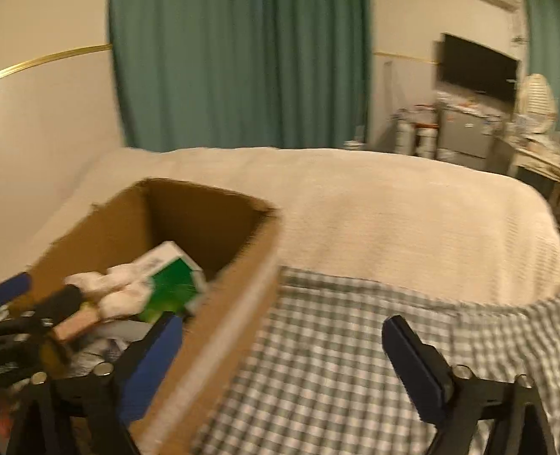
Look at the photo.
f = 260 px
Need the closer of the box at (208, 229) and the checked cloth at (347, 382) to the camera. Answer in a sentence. The checked cloth is closer to the camera.
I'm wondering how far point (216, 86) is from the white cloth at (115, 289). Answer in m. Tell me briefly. roughly 1.491 m
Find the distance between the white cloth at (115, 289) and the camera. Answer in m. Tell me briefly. Around 0.230 m.
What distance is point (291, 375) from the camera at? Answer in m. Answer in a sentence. It's about 0.248 m away.
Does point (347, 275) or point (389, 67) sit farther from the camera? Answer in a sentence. That would be point (389, 67).
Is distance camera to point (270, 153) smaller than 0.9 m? yep
